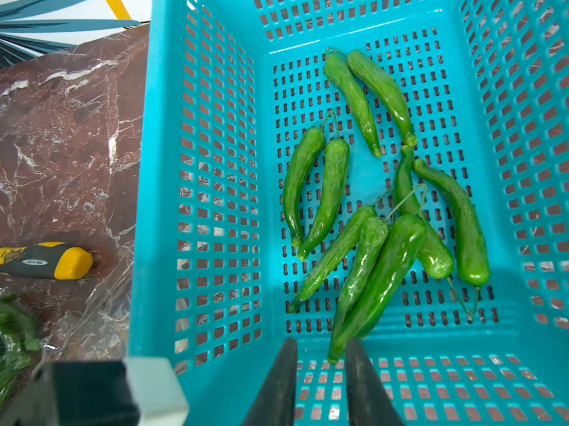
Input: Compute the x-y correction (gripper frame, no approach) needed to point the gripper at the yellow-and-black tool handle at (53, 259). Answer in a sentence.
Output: The alignment correction needed for the yellow-and-black tool handle at (53, 259) in the end effector's frame is 27.5 cm left and 6.4 cm down.
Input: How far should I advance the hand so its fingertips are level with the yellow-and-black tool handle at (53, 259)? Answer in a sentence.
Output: In the pointing direction, the distance still to close between the jaws and the yellow-and-black tool handle at (53, 259) is 13.6 cm.
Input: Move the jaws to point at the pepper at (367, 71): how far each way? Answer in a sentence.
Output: The planar move that aligns the end effector with the pepper at (367, 71) is 4.0 cm right and 9.6 cm up.
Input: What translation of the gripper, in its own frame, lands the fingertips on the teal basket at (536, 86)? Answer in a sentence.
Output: Using the gripper's own axes, the move from the fingertips to the teal basket at (536, 86) is 13.7 cm right, 8.6 cm up and 11.0 cm forward.
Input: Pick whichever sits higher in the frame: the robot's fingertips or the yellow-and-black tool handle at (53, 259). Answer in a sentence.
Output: The yellow-and-black tool handle at (53, 259) is higher in the frame.
